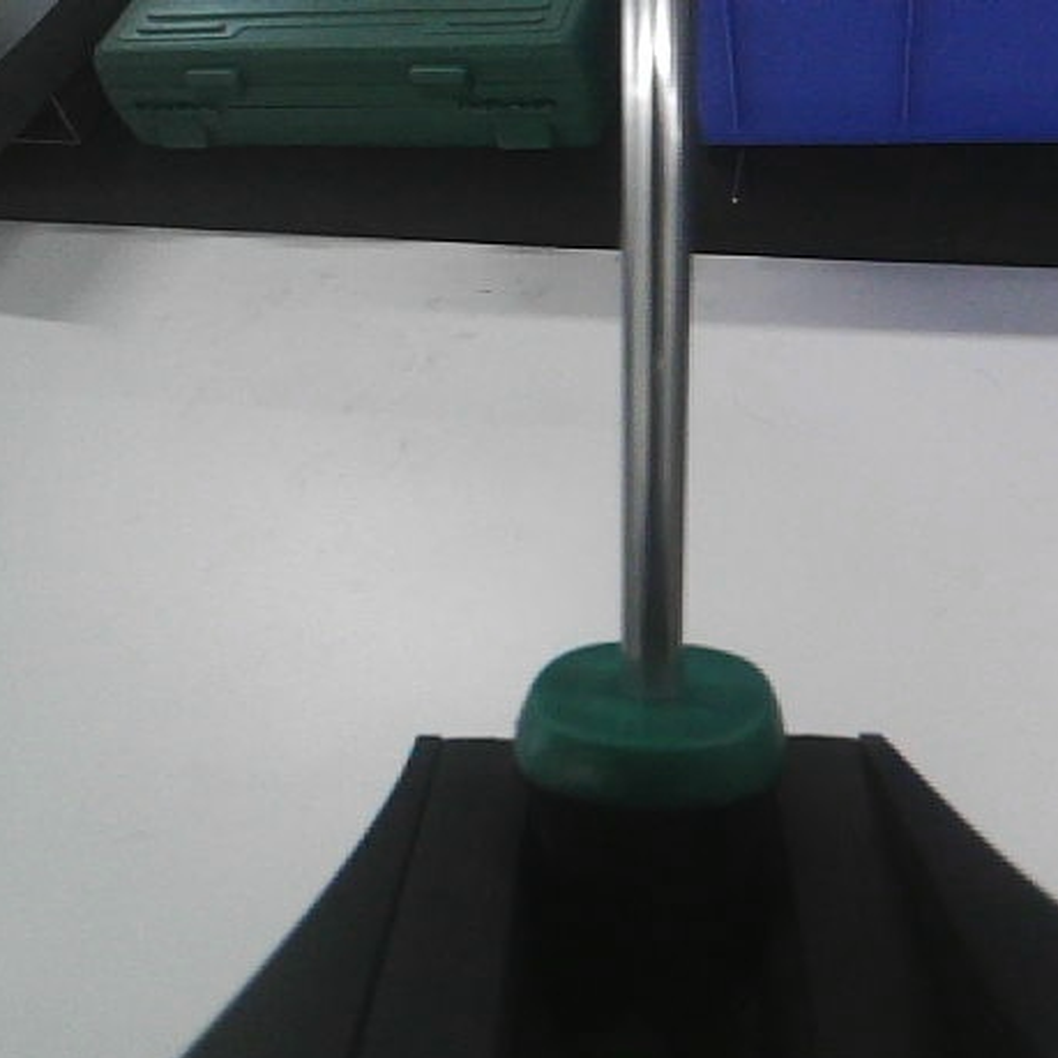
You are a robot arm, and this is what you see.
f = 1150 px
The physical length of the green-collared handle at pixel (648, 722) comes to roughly 2.2cm.
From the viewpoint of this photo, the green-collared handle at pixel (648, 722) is 9.2cm away.
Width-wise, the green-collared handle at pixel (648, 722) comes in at 1.2cm.
